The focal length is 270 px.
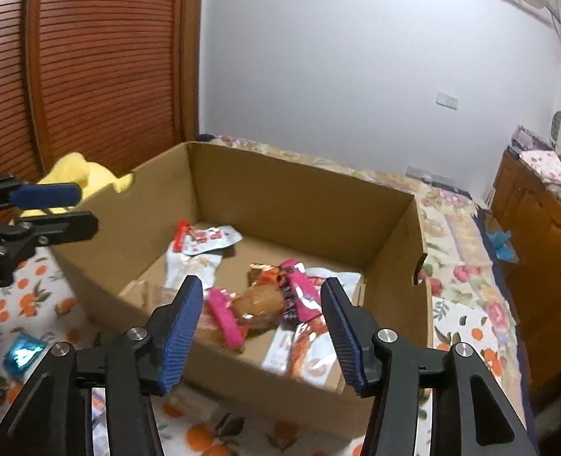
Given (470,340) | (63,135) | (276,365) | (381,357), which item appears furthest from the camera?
(63,135)

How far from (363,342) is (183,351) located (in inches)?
2.31

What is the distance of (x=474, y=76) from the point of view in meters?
1.309

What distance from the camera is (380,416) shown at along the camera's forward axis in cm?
5.0

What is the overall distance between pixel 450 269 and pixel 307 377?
764 millimetres

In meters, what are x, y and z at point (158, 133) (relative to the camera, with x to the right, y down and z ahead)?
(-0.539, -0.413, 1.070)

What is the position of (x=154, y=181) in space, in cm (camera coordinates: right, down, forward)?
(-15.0, -5.4, 29.8)

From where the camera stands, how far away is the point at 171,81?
1023 millimetres

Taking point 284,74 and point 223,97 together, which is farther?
point 223,97

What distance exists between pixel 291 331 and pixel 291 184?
0.556ft

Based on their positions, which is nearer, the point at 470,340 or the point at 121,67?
the point at 470,340

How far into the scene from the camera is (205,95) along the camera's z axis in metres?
2.065

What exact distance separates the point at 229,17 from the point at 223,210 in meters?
2.032

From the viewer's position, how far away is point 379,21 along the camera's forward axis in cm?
134.9

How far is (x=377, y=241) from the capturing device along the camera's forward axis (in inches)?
12.79

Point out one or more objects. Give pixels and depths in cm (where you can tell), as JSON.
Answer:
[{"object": "open cardboard box", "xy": [299, 202], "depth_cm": 33.5}, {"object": "small blue packet", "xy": [23, 353]}, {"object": "slatted wooden wardrobe", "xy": [83, 50], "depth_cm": 54.9}, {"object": "yellow plush toy", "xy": [87, 174], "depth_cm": 55.0}, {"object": "clear-wrapped bun", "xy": [262, 301]}]

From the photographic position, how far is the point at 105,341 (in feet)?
0.730

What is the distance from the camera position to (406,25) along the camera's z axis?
1.300 m
